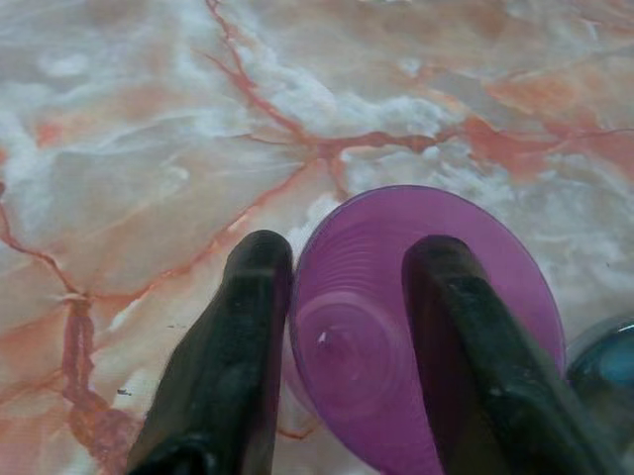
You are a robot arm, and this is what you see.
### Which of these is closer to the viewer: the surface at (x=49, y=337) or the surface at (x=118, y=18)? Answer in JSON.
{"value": "surface at (x=49, y=337)"}

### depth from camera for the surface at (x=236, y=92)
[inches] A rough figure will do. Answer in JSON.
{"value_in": 10}

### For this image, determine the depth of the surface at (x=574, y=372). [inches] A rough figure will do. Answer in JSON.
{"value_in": 7}

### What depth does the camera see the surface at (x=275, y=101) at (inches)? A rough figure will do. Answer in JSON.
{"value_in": 10}

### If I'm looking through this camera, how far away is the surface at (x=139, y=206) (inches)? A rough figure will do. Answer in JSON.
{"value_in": 8}

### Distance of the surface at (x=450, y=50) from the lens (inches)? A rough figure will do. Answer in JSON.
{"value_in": 12}

